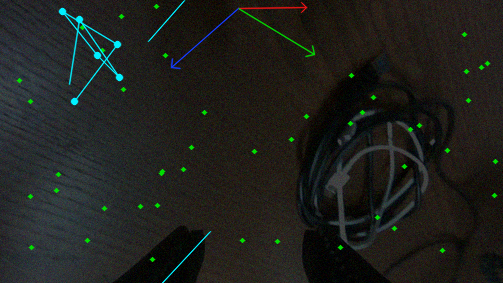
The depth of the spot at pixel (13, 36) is 0.114 metres.
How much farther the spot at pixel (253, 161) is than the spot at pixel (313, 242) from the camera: 0.099 metres.
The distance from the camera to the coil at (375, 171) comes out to 0.250 metres.
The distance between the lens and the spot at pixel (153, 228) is 0.189 metres.
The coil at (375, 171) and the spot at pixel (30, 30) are 0.257 metres apart.
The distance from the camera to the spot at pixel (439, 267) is 0.449 metres.
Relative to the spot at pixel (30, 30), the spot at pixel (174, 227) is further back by 0.080 metres.
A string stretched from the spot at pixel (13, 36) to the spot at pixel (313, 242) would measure 0.145 metres.
